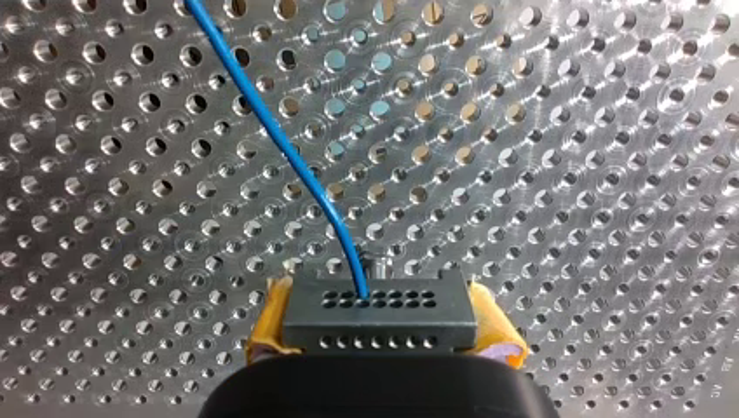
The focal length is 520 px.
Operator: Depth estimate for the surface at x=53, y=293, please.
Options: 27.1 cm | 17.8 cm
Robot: 27.1 cm
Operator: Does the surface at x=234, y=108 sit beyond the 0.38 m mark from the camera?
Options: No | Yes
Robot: No
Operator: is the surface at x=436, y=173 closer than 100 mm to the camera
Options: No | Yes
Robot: No
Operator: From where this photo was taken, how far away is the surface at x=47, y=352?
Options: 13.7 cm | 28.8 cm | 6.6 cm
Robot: 28.8 cm
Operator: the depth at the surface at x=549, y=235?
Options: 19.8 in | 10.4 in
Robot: 10.4 in
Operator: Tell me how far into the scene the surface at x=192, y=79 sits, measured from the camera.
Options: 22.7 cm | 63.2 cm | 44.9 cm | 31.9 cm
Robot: 22.7 cm
